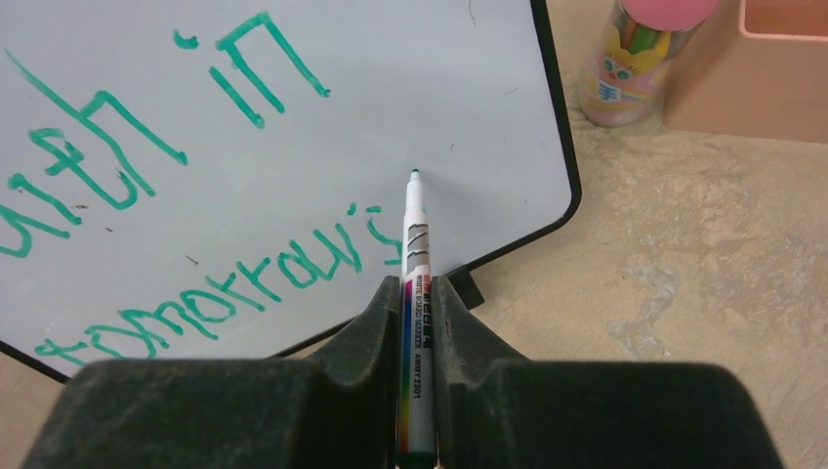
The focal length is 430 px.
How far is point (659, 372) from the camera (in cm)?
3.4
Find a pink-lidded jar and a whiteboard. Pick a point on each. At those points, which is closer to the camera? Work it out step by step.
Pink-lidded jar: pixel (650, 26), depth ≈ 18.8 cm
Whiteboard: pixel (223, 127), depth ≈ 16.4 cm
Compare the depths: 16.4 < 18.8
Closer: whiteboard
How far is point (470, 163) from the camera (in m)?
0.189
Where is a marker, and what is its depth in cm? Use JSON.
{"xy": [415, 419], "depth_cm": 9.4}
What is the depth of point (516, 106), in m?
0.176
